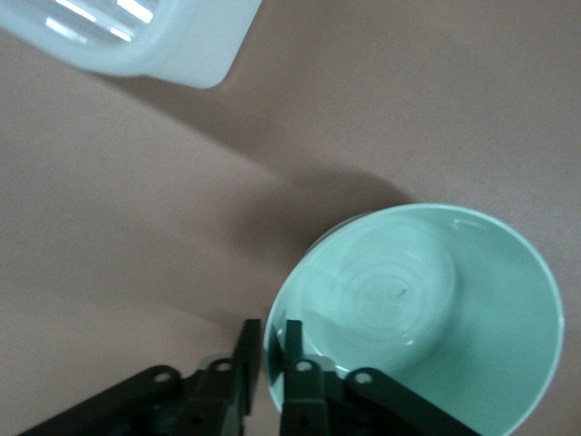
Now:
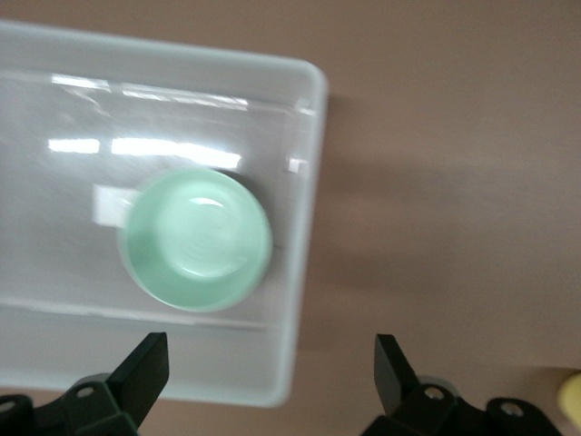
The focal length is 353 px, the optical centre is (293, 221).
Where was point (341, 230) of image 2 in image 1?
out of view
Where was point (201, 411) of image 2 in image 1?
[6, 215]
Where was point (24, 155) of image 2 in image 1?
out of view
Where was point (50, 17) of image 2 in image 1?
out of view
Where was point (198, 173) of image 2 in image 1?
out of view
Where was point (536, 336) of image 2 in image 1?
out of view
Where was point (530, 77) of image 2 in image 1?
out of view
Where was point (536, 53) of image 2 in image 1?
out of view
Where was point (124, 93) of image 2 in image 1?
out of view
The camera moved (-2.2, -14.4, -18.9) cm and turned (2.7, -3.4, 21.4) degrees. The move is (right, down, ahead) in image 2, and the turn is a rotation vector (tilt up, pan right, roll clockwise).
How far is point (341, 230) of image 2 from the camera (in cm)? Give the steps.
In image 1: out of view, so can't triangulate
Depth: about 34.0 cm
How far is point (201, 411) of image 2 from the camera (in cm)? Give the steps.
In image 1: (6, 215)
Lens distortion: small
Without the rotation = (6, 215) rotated by (-2.7, 3.4, -21.4) degrees = (57, 329)
Shift in x = 57 - 201 = -144 px
Pixels from centre = 57 - 293 = -236 px
Depth = (focal length * move right - pixels from centre * move ahead) / shift = (353 * (-2.2) - (-236) * (-18.9)) / (-144) = (-776.6 - 4460.4) / (-144) = -5237 / (-144) = 36.4 cm
